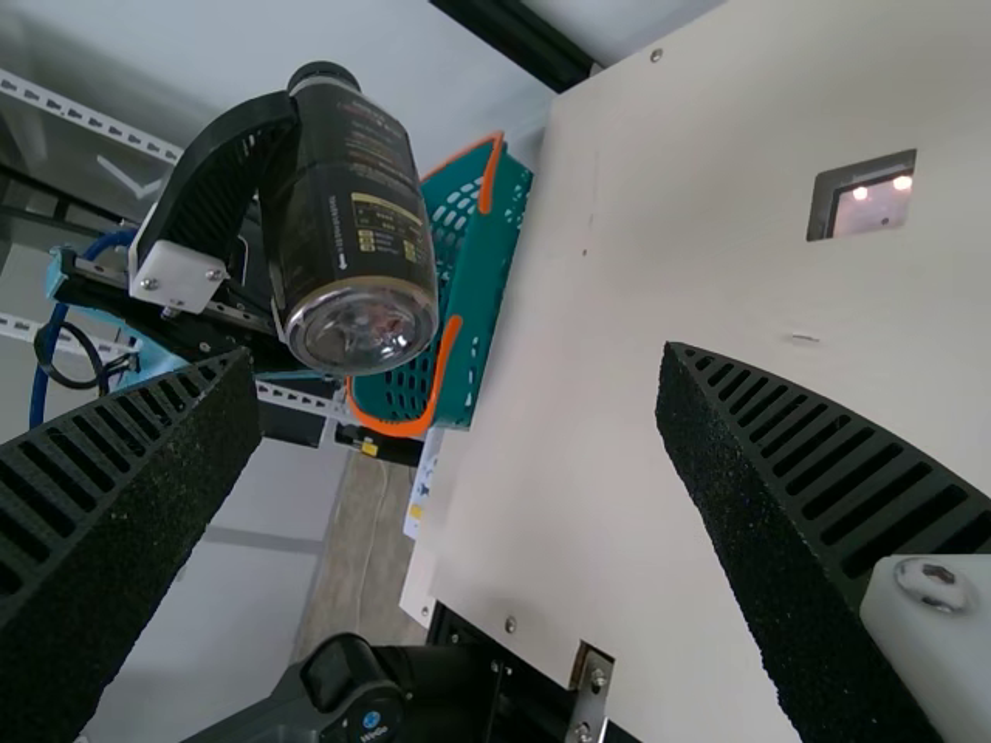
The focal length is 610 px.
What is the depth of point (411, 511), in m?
1.31
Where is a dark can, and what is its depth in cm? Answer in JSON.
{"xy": [349, 248], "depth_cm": 23.4}
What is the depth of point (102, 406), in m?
0.09
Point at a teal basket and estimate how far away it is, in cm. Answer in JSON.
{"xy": [483, 192], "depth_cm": 69.1}
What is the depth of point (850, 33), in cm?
42.2
